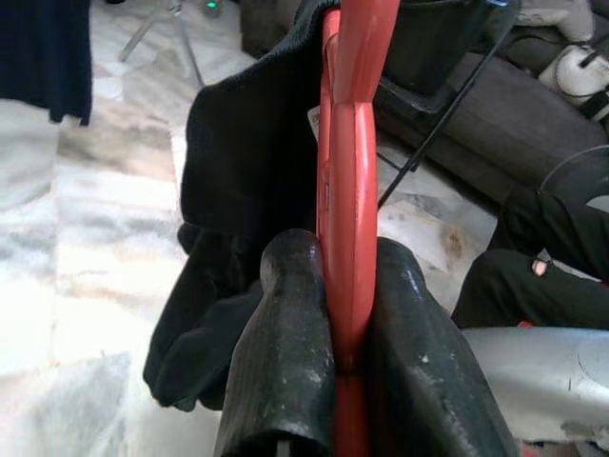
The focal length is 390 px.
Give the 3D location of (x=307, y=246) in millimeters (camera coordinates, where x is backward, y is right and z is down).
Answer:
(-81, -1, 4)

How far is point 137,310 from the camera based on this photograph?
861 mm

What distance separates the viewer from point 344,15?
62 millimetres

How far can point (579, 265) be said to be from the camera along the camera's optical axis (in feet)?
2.717

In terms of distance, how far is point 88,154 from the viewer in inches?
43.44

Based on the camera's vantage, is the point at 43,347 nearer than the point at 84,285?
Yes

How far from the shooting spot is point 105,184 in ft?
3.459

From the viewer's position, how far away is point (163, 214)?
105.3 cm

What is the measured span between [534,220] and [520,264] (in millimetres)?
255

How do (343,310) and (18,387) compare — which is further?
(18,387)

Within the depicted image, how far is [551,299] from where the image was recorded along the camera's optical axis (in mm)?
644

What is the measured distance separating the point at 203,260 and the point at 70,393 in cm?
67.8

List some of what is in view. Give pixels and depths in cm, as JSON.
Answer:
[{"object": "red bar", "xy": [347, 190], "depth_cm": 6.7}]

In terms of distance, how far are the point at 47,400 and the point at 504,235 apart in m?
1.018

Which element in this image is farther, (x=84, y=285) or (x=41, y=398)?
(x=84, y=285)

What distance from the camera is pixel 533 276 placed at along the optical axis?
66.4 centimetres

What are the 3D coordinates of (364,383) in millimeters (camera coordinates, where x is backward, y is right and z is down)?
(-67, 9, 26)

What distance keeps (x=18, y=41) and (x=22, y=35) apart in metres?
0.028
